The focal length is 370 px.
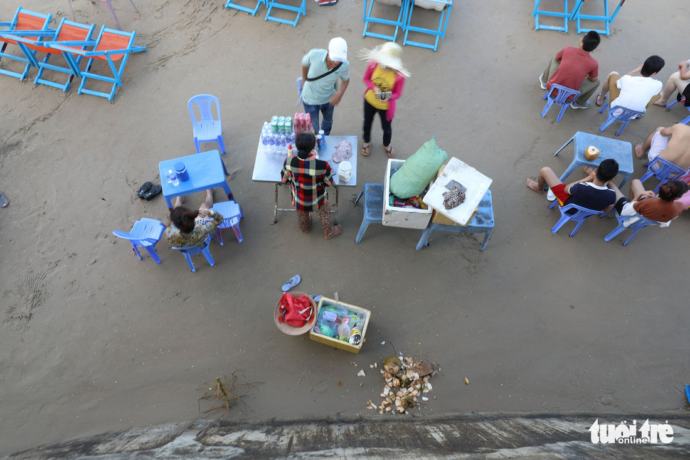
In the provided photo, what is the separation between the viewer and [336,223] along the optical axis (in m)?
5.36

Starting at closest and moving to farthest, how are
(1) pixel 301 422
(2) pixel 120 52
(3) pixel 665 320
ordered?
(1) pixel 301 422 → (3) pixel 665 320 → (2) pixel 120 52

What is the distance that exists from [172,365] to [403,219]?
3213 millimetres

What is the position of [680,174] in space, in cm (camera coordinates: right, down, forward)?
(467, -78, 518)

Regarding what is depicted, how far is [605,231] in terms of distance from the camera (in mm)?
5367

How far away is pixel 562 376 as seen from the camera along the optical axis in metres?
4.36

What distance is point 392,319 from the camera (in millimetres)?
4656

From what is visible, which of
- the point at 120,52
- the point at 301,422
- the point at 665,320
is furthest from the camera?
the point at 120,52

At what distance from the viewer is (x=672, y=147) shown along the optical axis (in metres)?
5.09

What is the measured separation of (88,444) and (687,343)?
22.5 feet

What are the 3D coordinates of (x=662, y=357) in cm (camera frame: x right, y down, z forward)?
(382, 153, 449)

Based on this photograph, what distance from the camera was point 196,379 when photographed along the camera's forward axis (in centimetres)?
429

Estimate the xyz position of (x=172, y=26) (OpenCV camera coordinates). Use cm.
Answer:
(-352, -415, 761)

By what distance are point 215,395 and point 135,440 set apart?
0.82 meters

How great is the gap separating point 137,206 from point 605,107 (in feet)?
25.9

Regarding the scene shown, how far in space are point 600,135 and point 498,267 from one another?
339cm

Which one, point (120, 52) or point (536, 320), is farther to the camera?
point (120, 52)

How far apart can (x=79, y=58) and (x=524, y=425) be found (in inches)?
363

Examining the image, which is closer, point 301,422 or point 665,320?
point 301,422

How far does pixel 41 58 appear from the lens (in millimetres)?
7219

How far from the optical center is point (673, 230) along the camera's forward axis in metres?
5.36

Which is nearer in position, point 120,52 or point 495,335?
point 495,335

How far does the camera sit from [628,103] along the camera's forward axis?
566 cm
